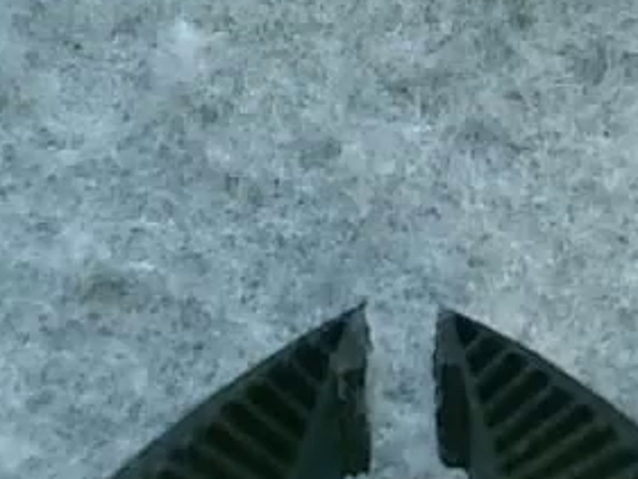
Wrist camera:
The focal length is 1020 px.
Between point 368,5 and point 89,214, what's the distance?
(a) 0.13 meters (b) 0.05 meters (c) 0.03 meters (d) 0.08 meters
b
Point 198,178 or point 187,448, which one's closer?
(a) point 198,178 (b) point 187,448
b
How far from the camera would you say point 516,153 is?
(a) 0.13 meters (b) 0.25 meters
a
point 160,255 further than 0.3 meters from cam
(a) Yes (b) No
b
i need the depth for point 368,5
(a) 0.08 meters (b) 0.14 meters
b
